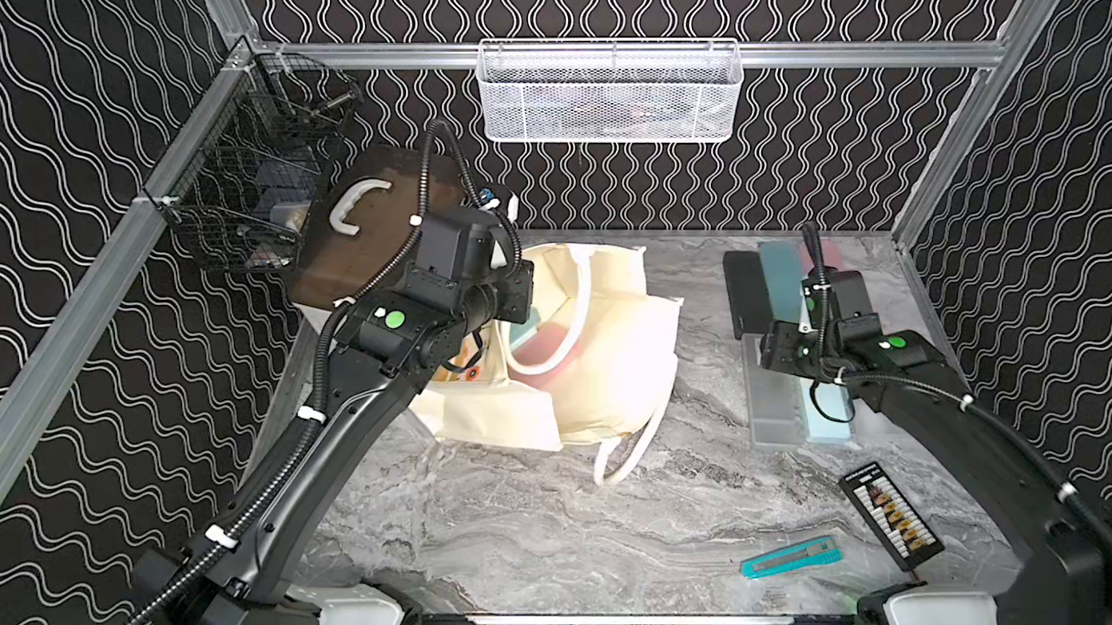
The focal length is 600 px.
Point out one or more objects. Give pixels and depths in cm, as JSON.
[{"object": "teal utility knife", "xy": [803, 554], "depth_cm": 83.1}, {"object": "black wire basket", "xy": [248, 192], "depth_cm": 94.7}, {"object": "brown lidded storage box", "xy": [371, 202], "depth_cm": 101.3}, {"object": "white wire mesh basket", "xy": [523, 89], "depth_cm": 86.4}]
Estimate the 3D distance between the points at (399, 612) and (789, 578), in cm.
51.4
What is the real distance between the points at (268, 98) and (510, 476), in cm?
71.5
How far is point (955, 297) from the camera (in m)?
1.089
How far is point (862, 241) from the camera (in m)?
1.217
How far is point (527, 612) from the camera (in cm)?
79.3
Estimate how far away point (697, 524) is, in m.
0.863
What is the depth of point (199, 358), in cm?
84.4
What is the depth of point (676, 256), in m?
1.195
